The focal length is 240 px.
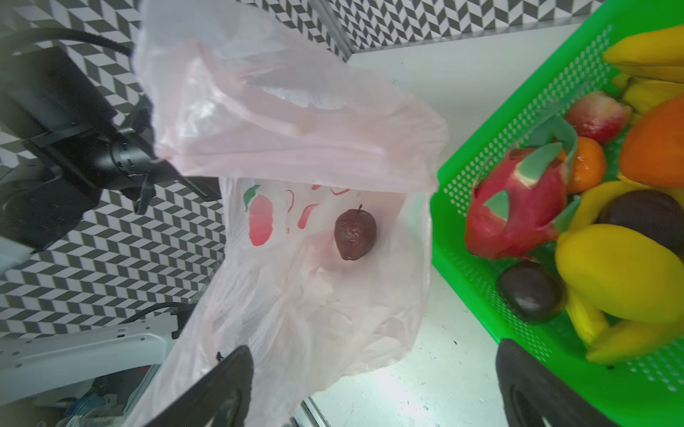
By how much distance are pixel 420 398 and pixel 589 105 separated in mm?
390

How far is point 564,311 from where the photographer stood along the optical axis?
259 mm

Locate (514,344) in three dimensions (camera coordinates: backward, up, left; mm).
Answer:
(-84, -41, -54)

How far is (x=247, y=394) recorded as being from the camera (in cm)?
8.5

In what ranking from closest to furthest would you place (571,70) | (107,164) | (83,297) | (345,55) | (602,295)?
(602,295) → (107,164) → (571,70) → (83,297) → (345,55)

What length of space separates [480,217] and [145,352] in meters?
0.521

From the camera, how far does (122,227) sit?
0.550 meters

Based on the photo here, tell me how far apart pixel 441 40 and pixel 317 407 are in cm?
73.5

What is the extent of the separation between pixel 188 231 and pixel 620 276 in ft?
2.660

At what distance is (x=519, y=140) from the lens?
287 mm

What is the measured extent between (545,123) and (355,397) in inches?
16.55

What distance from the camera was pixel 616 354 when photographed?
19.3 centimetres

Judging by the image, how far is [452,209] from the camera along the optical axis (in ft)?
1.036

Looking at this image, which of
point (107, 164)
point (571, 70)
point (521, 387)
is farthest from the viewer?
point (571, 70)

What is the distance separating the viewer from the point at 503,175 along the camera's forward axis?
252 mm

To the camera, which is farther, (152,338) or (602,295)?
(152,338)

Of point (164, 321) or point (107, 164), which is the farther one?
point (164, 321)

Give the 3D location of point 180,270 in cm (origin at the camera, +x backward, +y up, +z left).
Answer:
(-66.5, -13.2, 50.3)

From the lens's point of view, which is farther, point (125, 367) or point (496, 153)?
point (125, 367)

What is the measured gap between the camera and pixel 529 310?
0.238m

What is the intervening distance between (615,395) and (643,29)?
35.0 centimetres

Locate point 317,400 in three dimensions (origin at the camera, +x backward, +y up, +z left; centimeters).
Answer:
(-38.0, -27.0, 6.8)

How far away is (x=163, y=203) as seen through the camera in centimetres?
58.5
